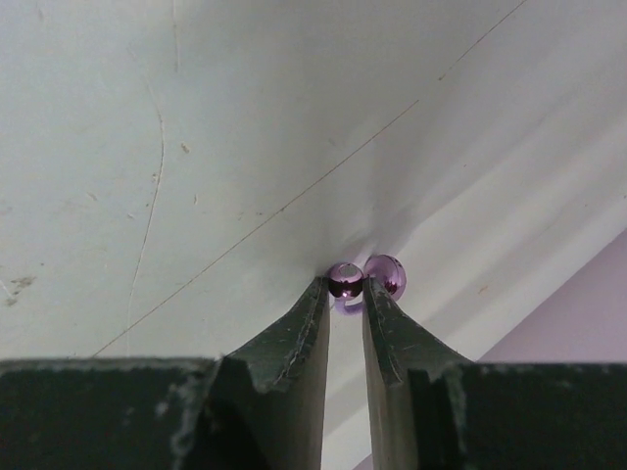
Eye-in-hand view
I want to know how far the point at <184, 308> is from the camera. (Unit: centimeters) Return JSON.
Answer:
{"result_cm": 11.8}
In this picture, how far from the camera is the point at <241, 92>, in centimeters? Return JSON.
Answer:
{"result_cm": 8.4}
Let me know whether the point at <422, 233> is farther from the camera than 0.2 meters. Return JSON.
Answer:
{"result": false}
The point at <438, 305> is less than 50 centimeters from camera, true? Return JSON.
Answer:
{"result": true}
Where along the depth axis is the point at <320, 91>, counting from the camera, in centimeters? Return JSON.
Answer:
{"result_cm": 9.4}
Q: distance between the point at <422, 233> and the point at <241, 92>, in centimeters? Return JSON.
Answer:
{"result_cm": 11.0}
